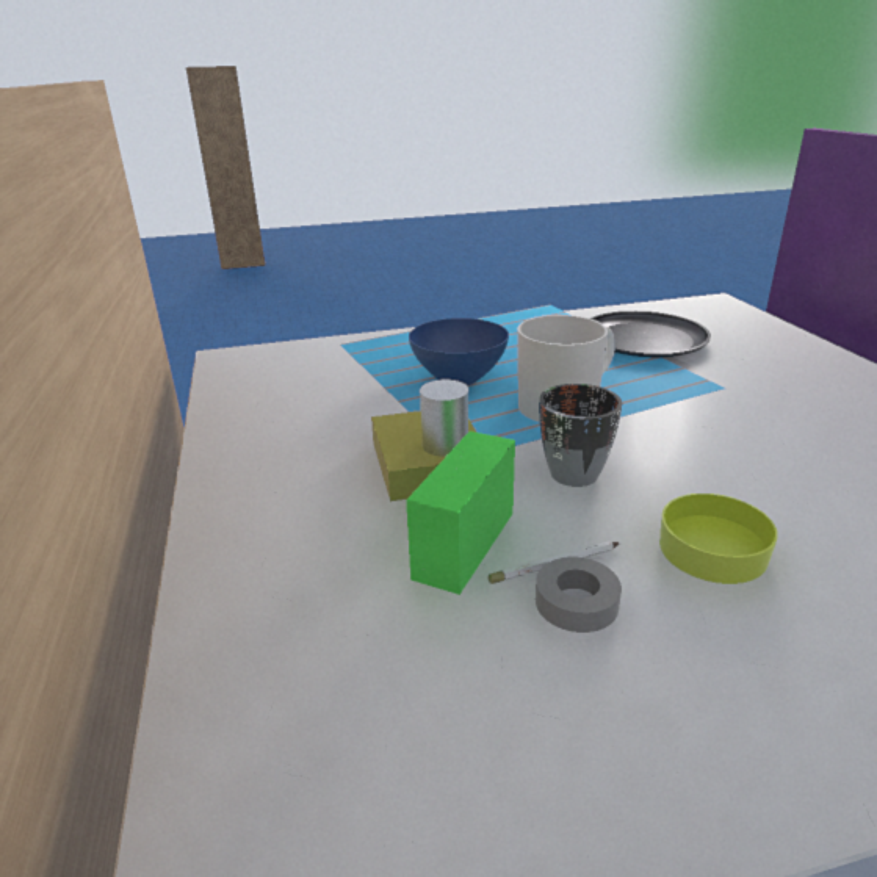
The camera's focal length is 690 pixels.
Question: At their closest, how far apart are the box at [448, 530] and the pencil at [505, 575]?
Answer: About 13 millimeters.

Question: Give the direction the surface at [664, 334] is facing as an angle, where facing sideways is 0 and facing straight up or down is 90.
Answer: About 89 degrees.

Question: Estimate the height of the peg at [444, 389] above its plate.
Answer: About 59 millimeters.

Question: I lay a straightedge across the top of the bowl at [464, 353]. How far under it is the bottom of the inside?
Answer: About 57 millimeters.

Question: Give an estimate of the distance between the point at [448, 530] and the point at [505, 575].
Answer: About 70 millimeters.

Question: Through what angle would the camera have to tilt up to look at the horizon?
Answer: About 29 degrees.

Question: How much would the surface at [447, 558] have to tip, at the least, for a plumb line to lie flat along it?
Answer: About 0 degrees.

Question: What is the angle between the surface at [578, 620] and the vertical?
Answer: About 1 degree.

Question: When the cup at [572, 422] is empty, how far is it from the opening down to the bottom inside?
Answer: About 79 millimeters.

